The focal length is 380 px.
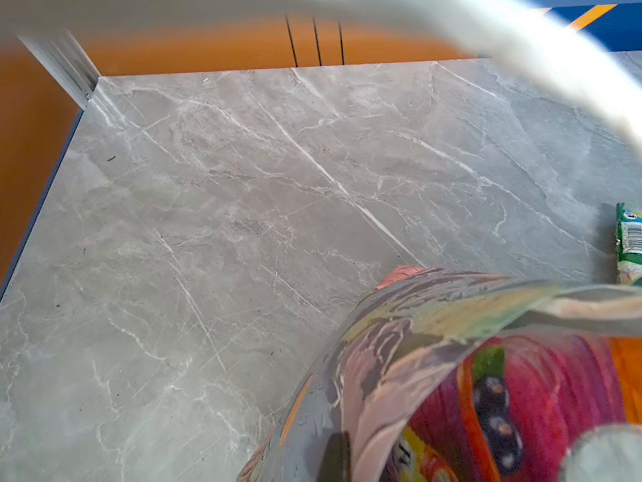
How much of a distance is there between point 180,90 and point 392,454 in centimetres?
60.1

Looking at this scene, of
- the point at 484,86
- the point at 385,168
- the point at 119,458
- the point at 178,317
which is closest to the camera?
the point at 119,458

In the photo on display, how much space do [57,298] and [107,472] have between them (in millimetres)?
192

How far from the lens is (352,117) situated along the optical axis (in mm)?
512

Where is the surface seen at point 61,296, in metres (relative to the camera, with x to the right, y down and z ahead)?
(-0.288, 0.059, 0.450)

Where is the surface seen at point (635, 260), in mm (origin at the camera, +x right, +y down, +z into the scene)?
(316, 18, 350)

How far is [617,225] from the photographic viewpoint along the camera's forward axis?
1.240ft

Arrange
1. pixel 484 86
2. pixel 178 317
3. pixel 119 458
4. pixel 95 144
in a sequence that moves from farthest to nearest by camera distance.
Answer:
pixel 95 144 > pixel 484 86 > pixel 178 317 > pixel 119 458

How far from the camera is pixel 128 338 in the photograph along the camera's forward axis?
0.415m

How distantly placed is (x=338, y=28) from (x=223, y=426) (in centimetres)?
49.5

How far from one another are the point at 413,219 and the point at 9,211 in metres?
0.510

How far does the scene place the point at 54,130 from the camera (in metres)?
0.591

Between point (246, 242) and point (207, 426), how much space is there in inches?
7.17

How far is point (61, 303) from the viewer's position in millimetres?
447

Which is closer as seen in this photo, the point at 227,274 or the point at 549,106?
the point at 227,274

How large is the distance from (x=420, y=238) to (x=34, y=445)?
1.393 ft

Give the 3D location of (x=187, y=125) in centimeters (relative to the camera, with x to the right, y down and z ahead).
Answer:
(-18.4, -15.0, 54.3)

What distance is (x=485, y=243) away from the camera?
40.0 cm

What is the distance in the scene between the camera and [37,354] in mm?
424

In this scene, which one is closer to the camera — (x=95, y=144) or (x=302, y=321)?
(x=302, y=321)

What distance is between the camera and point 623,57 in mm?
490

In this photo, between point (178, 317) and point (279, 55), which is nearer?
point (178, 317)

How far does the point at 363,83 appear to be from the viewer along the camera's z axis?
53.8 centimetres
